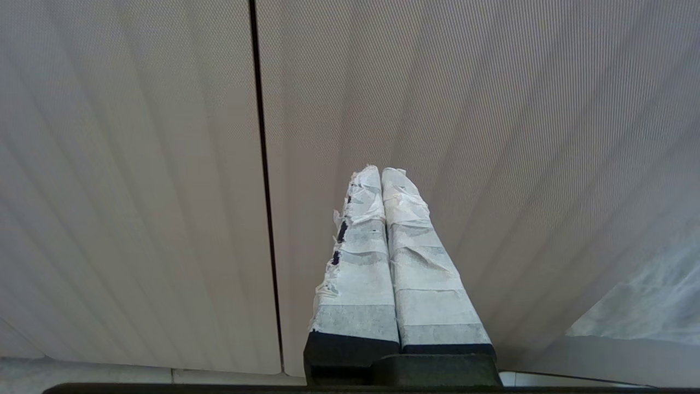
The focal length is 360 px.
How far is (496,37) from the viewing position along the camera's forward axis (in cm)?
23.4

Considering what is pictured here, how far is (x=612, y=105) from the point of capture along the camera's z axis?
0.873 ft

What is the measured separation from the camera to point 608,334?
0.526m

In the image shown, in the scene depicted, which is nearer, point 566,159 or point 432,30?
point 432,30

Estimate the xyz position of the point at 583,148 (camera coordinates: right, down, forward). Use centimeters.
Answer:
(19.3, -4.4, 29.3)

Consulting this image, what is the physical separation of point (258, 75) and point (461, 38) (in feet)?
0.463

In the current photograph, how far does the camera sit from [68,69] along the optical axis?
250 millimetres

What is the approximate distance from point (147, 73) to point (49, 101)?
0.288 feet

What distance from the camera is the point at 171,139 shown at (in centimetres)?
28.8

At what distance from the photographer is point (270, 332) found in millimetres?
517

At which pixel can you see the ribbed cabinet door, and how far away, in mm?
(465,109), 269 mm

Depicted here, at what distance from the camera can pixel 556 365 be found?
1.965ft

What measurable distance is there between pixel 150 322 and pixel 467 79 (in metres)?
0.519

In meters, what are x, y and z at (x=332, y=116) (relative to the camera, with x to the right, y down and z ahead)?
(-0.014, -0.065, 0.274)

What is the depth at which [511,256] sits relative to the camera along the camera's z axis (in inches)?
15.33

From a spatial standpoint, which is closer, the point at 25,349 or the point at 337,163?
the point at 337,163

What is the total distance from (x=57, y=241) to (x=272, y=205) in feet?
0.819
